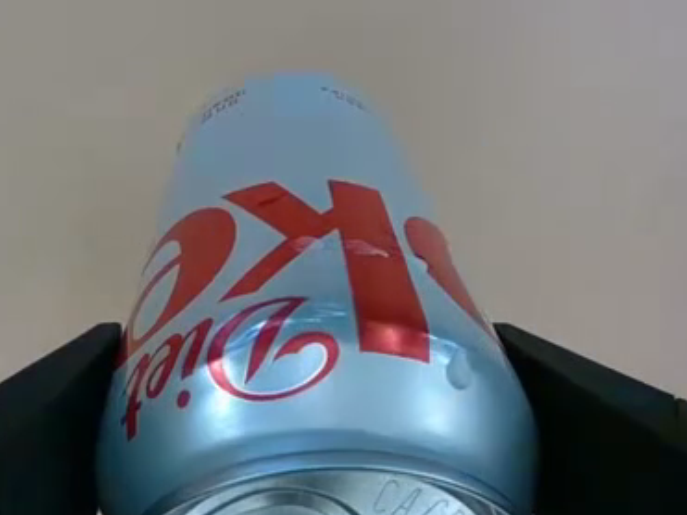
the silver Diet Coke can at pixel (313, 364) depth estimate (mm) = 68
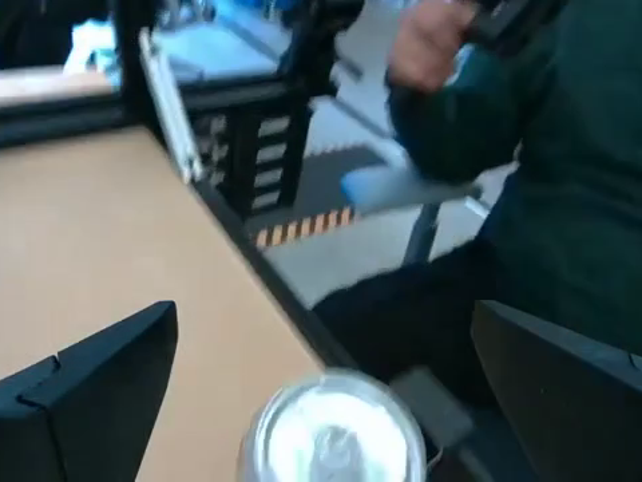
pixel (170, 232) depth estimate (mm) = 378
